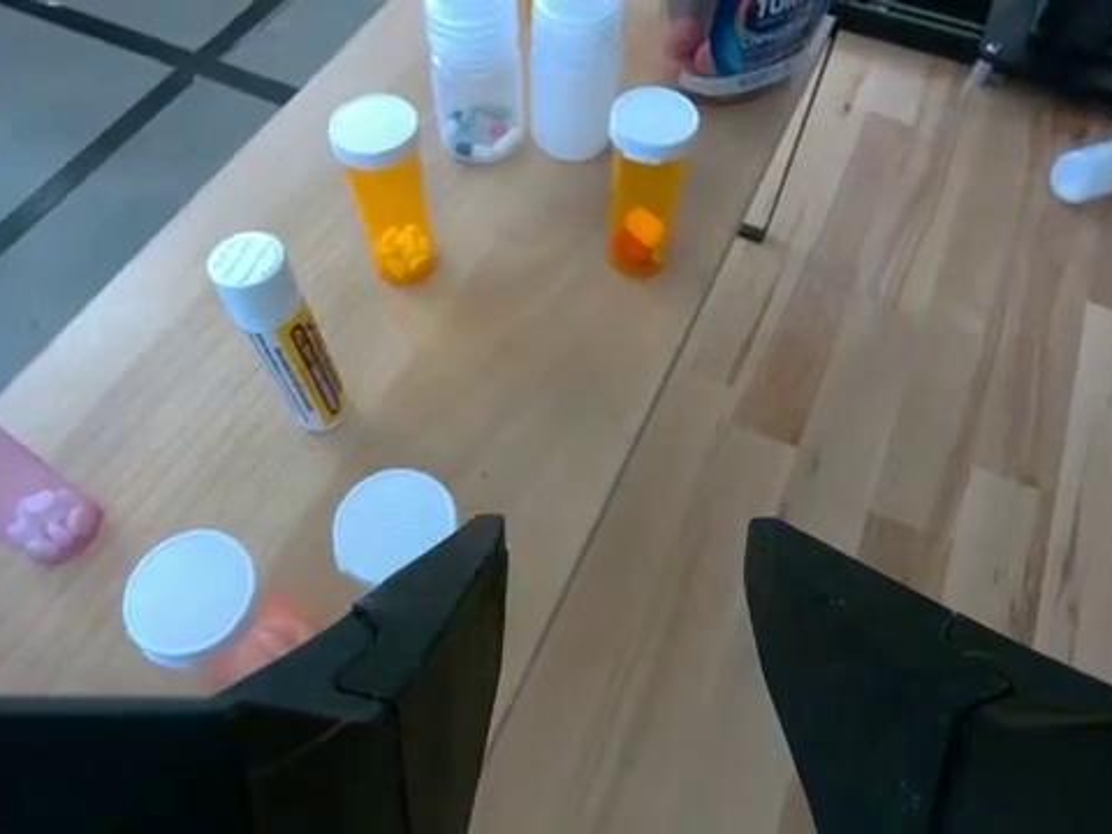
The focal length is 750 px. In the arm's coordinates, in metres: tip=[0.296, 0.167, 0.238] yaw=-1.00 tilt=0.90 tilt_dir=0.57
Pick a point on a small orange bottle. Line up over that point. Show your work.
Small orange bottle: pixel (374, 123)
Going straight down, the gripper lands at: (599, 772)
Offset right in the picture: about -0.068 m
Offset up in the picture: about 0.151 m
Picture right, in the arm's axes = (cos(yaw), sin(yaw)) = (cos(-1.00), sin(-1.00)) = (0.540, -0.841)
Picture up, in the arm's axes = (-sin(yaw), cos(yaw)) = (0.841, 0.540)
Move = offset right * picture right + offset up * picture up = -0.068 * (0.540, -0.841) + 0.151 * (0.841, 0.540) = (0.090, 0.139) m
Target = tip + move = (0.296, 0.167) + (0.090, 0.139) = (0.386, 0.306) m
Distance to move = sqrt(0.090^2 + 0.139^2) = 0.166 m
Lined up already (within 0.02 m)? 0.166 >= 0.02, so no
